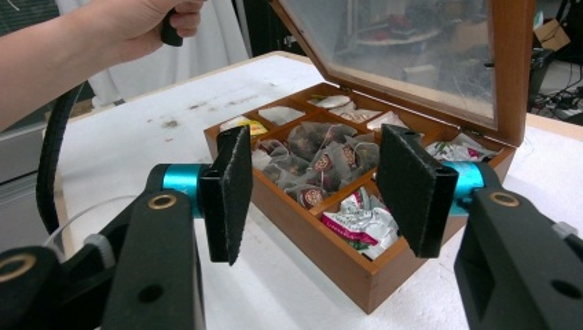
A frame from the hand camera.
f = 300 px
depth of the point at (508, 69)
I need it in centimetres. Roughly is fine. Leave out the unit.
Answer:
22
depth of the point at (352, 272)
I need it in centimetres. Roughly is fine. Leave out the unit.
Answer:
20
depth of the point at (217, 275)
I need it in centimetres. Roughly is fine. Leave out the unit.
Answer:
25
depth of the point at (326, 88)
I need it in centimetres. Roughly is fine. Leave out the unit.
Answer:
43
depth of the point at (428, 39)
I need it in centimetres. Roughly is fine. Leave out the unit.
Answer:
25
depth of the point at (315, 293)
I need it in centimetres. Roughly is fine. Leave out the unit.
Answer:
23
